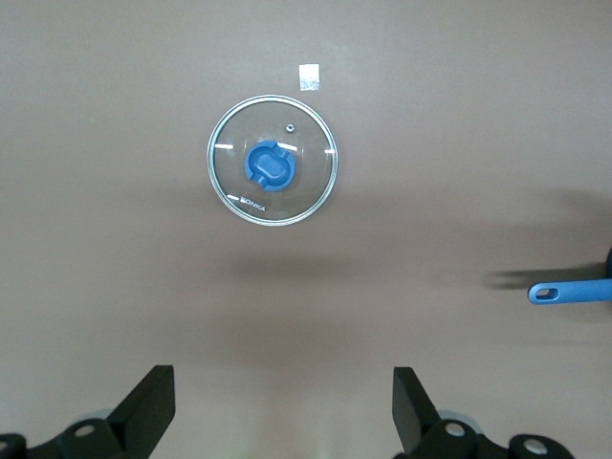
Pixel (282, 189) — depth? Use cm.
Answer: 50.4cm
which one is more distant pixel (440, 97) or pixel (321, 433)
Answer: pixel (321, 433)
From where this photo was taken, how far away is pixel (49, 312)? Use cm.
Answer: 54.5cm
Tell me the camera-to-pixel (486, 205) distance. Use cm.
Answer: 51.9cm
